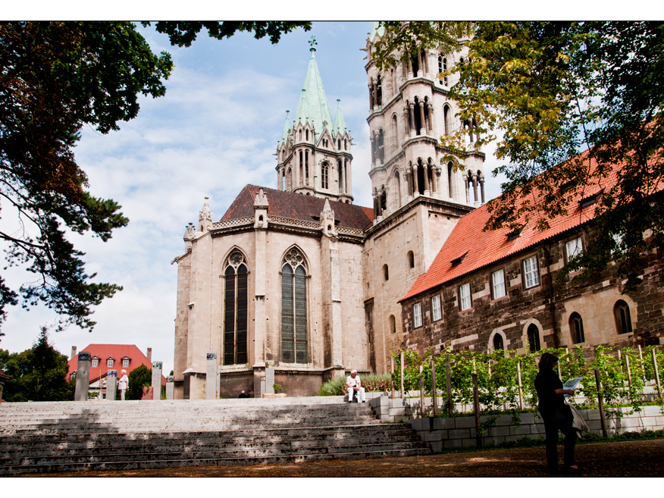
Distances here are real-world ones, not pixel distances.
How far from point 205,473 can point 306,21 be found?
710 centimetres

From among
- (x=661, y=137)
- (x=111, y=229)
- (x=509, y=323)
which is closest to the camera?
(x=661, y=137)

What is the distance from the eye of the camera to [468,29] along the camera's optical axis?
30.8 feet

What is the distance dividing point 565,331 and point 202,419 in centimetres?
1172

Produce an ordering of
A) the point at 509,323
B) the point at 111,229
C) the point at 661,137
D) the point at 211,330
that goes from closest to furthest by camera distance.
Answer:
the point at 661,137
the point at 111,229
the point at 509,323
the point at 211,330

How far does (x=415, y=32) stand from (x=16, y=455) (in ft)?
32.7

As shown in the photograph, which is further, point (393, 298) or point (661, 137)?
point (393, 298)

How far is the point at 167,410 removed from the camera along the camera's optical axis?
50.7 feet

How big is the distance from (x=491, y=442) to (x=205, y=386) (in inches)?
829

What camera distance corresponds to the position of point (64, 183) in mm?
9988

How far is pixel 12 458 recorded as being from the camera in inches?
373

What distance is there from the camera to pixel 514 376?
42.6 ft

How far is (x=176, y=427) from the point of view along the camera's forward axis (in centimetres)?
1291

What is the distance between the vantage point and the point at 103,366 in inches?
988

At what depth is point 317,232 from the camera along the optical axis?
34532 mm

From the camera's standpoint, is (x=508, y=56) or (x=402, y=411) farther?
(x=402, y=411)

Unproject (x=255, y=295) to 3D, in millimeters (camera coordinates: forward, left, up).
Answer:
(31034, 4264, -2564)

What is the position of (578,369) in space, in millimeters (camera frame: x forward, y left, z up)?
(13691, -6034, -2948)

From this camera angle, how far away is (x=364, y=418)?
14007 mm

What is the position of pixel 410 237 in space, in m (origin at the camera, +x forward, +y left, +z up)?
(31.20, -4.37, 0.63)

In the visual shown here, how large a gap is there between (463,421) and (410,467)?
3.61 m

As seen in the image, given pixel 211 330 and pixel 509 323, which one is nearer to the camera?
pixel 509 323

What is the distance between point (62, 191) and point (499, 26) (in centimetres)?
803
